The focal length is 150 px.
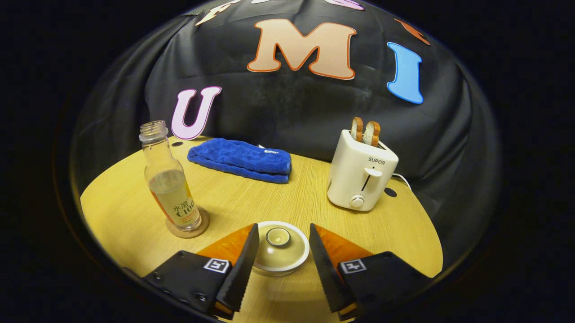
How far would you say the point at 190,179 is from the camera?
32.7 centimetres

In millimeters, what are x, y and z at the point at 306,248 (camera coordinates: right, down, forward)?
(21, 112, 145)

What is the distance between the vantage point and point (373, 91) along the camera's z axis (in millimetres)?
378

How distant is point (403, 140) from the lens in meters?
0.407

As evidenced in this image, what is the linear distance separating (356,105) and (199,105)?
2.215ft

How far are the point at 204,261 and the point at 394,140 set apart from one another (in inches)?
23.74

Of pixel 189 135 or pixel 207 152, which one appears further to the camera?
pixel 189 135

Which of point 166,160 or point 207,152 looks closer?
point 166,160

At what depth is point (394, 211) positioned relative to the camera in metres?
0.308

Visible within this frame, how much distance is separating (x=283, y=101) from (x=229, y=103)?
0.791ft

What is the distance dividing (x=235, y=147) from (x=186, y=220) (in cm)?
34.8

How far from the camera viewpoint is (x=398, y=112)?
1.234 ft

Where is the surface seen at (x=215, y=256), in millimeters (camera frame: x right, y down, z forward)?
(-55, 77, 77)

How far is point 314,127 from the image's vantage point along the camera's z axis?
51.3 centimetres

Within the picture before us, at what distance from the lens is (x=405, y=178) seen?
0.463 meters

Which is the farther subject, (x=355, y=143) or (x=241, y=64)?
(x=241, y=64)

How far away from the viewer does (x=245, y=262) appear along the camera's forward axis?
0.266 ft
